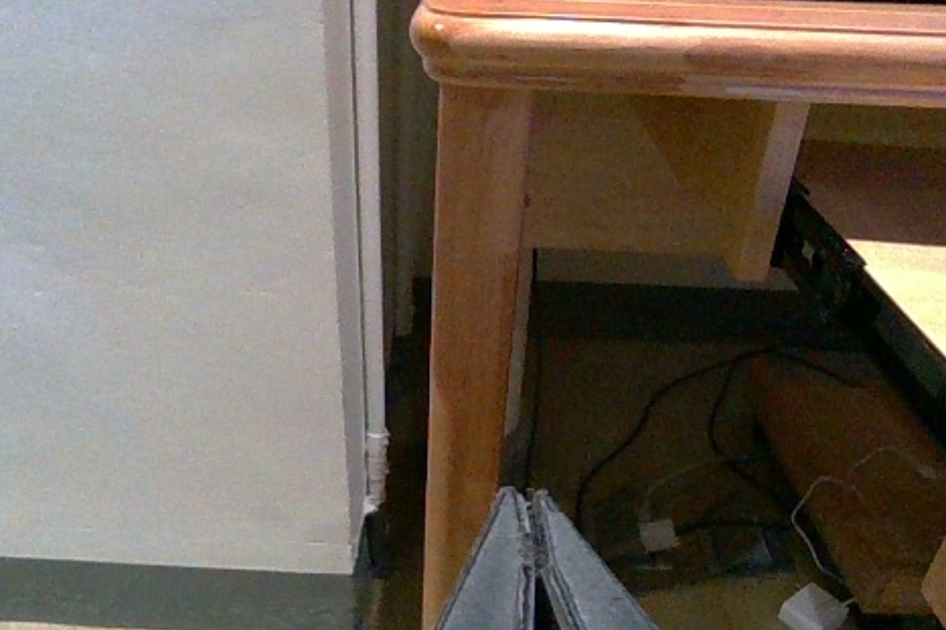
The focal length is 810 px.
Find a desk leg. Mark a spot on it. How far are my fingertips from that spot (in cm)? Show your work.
Where the fingertips would meet: at (517, 520), depth ≈ 10.2 cm
Desk leg: at (481, 120), depth ≈ 32.8 cm
Ahead = object depth − fingertip depth = 32.8 − 10.2 = 22.6 cm
Right of the fingertips ≈ 0.5 cm
Down from the fingertips ≈ -11.4 cm
Total distance = √(ahead² + right² + down²) = √(22.6² + 0.5² + (-11.4)²) = 25.3 cm
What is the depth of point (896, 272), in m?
0.302
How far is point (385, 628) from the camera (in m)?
0.993
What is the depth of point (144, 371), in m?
0.773
